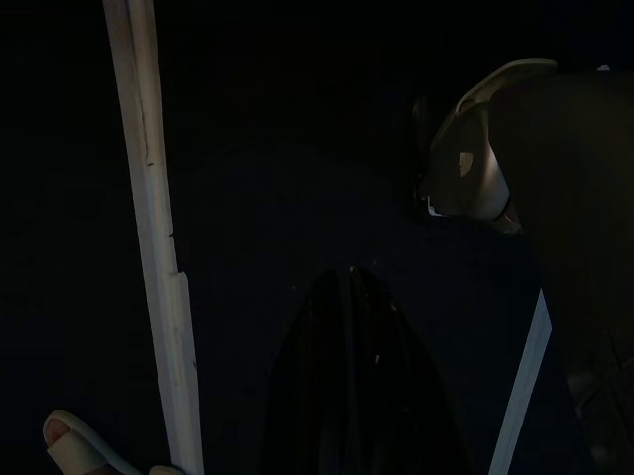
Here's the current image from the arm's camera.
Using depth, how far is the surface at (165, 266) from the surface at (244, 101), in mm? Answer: Straight line: 300 mm.
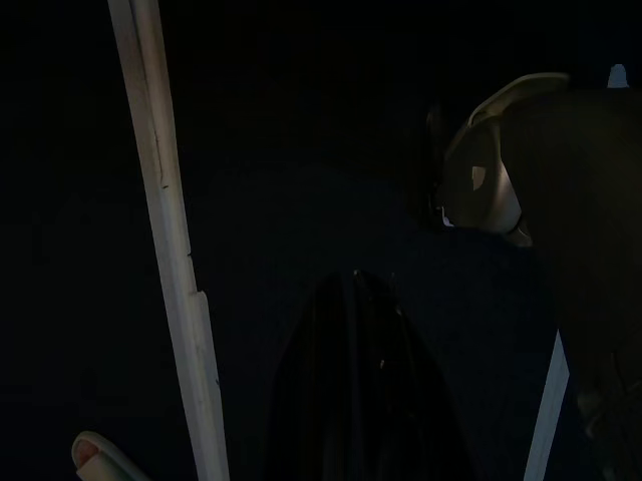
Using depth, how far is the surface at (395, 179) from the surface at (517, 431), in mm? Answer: Straight line: 507 mm.
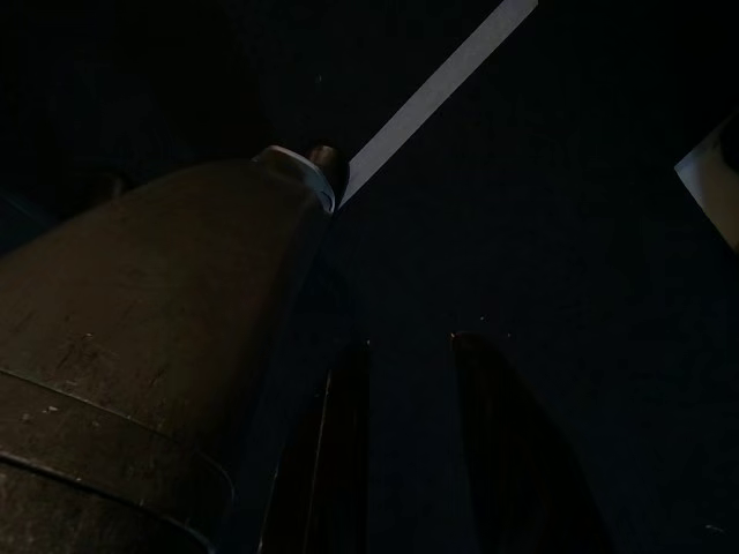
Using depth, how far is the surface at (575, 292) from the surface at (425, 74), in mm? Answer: Straight line: 372 mm.
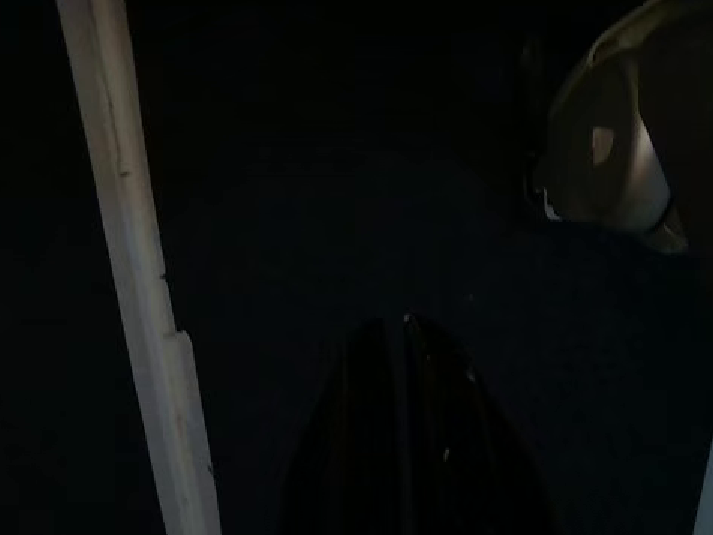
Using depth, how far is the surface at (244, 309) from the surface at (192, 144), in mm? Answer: Straight line: 179 mm.
